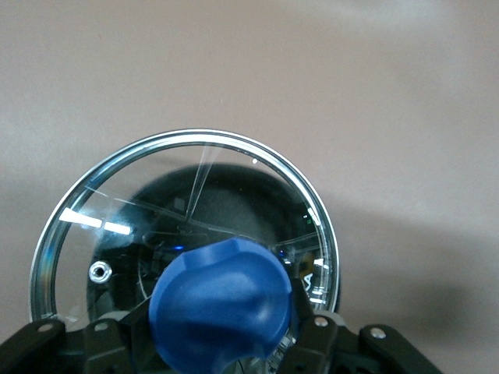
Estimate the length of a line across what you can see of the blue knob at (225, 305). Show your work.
Actual size ≈ 6.0 cm
Opposite edges: (150, 329), (291, 285)
Size in pixels = √((291 - 150)² + (329 - 285)²) = 148 px
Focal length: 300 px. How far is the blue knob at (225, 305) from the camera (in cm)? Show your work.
Distance = focal length × actual size / size in pixels = 300 × 6.0 / 148 = 12.2 cm
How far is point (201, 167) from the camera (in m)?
0.218
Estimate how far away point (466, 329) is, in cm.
30.6
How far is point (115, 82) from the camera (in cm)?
28.5
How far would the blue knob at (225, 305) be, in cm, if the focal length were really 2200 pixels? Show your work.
Distance = focal length × actual size / size in pixels = 2200 × 6.0 / 148 = 89.2 cm
